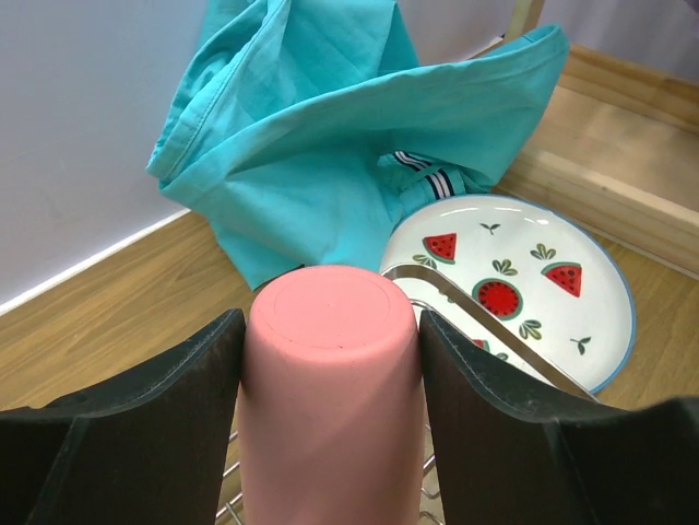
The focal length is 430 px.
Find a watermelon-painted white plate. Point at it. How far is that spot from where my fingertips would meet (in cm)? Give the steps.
Where the fingertips would meet: pixel (334, 321), depth ≈ 14.9 cm
Watermelon-painted white plate: pixel (542, 276), depth ≈ 37.0 cm
Ahead = object depth - fingertip depth = 37.0 - 14.9 = 22.1 cm
Right of the fingertips ≈ 17.1 cm
Down from the fingertips ≈ -1.1 cm
Distance = √(ahead² + right² + down²) = √(22.1² + 17.1² + (-1.1)²) = 28.0 cm
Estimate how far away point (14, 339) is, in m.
0.34
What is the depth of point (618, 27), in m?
0.53
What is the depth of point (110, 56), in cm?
30.8
